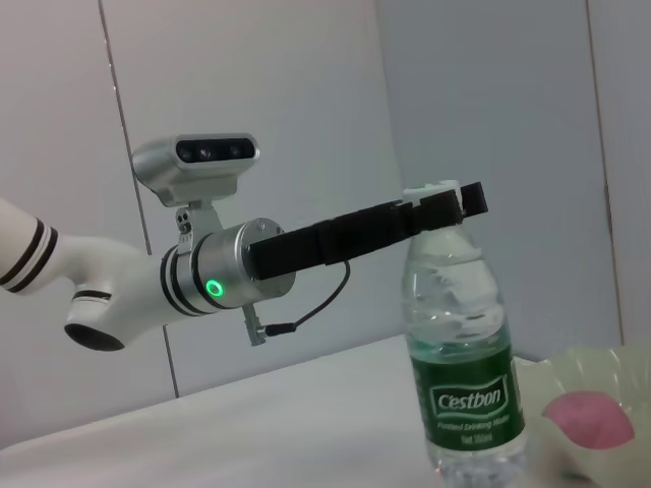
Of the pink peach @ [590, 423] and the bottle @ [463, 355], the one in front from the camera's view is the bottle.
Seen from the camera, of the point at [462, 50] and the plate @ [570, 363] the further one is the point at [462, 50].
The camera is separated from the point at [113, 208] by 79.1 cm.
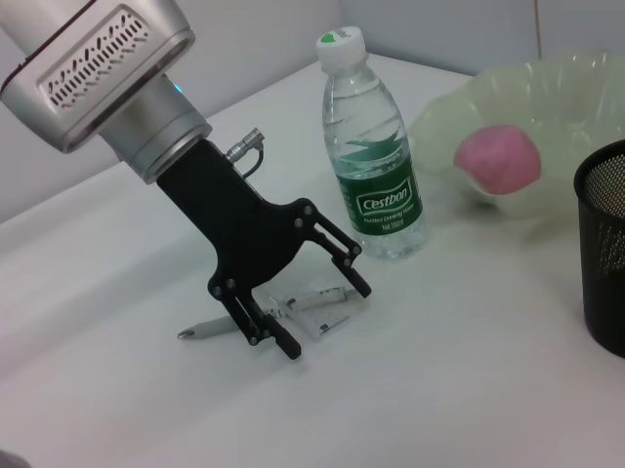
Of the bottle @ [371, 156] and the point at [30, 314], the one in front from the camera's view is the bottle @ [371, 156].
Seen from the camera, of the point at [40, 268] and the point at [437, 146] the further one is the point at [40, 268].
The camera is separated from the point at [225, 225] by 37.2 cm.
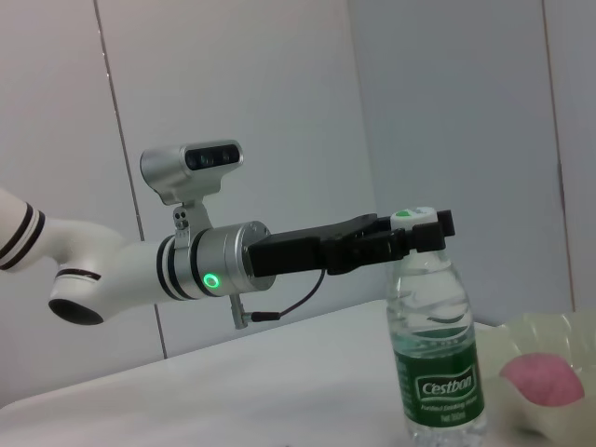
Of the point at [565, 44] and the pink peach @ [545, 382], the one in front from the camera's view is the pink peach @ [545, 382].
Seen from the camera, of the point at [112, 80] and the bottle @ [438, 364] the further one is the point at [112, 80].
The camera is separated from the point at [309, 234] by 44.2 cm.
